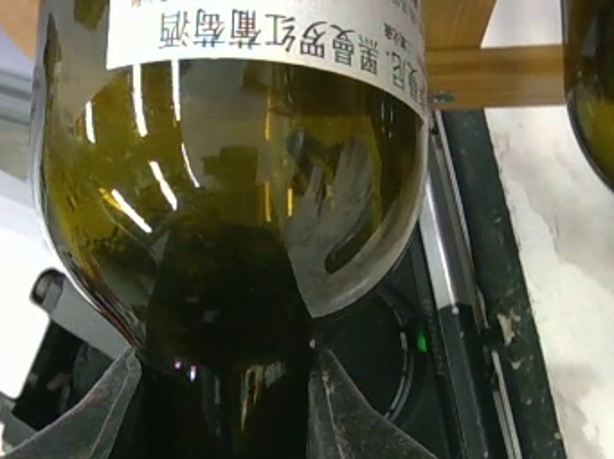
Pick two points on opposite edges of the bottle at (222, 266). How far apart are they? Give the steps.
Real size ≈ 5.6 cm
Edges: (67, 266), (389, 266)
Size in the image = 389 - 67 = 322 px
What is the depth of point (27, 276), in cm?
20.9
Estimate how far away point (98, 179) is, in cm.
10.9
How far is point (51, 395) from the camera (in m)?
0.22
